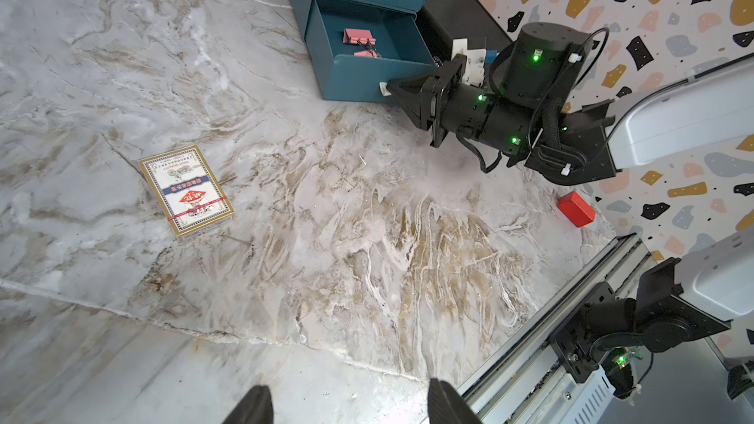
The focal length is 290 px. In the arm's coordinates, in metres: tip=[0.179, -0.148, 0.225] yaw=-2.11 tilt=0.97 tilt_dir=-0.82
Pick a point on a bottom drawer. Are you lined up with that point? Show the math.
Bottom drawer: pixel (349, 76)
Where the gripper would land if it went straight down: (267, 388)
Gap right in the picture ≈ 0.061 m
Gap up in the picture ≈ 0.365 m
Picture right, in the arm's axes = (cos(yaw), sin(yaw)) = (cos(-2.11), sin(-2.11)) = (-0.513, -0.858)
Picture up, in the arm's axes = (-sin(yaw), cos(yaw)) = (0.858, -0.513)
Move = gap right × picture right + gap up × picture up = 0.061 × (-0.513, -0.858) + 0.365 × (0.858, -0.513) = (0.282, -0.240) m
New position = tip + move = (0.179, -0.148) + (0.282, -0.240) = (0.461, -0.388) m
Length of the move = √(0.282² + (-0.240)²) = 0.370 m
Lined up (within 0.02 m)? 0.370 ≥ 0.02, so no
